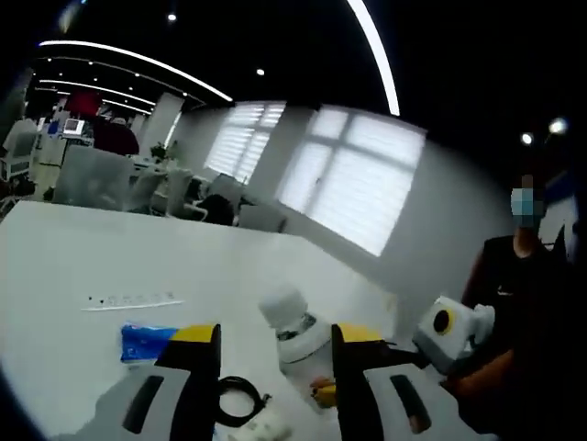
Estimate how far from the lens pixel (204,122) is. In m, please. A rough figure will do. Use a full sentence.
Pixel (204,122) lies at roughly 4.83m from the camera.
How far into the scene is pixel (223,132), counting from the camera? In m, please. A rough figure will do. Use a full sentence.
Pixel (223,132) is at a depth of 4.22m.
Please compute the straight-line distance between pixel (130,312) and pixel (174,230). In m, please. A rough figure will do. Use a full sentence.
distance from pixel (130,312) to pixel (174,230) is roughly 0.55m
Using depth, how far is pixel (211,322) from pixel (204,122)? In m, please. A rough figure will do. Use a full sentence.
From pixel (211,322) to pixel (204,122) it is 6.06m.
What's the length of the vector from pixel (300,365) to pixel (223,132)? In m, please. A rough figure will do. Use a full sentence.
The straight-line distance between pixel (300,365) and pixel (223,132) is 5.07m.
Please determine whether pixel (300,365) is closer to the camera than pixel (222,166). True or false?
True
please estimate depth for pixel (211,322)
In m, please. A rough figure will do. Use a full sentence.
From where the picture was taken, pixel (211,322) is about 0.44m away.
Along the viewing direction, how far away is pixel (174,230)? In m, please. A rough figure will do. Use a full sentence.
The camera sees pixel (174,230) at a depth of 0.80m.
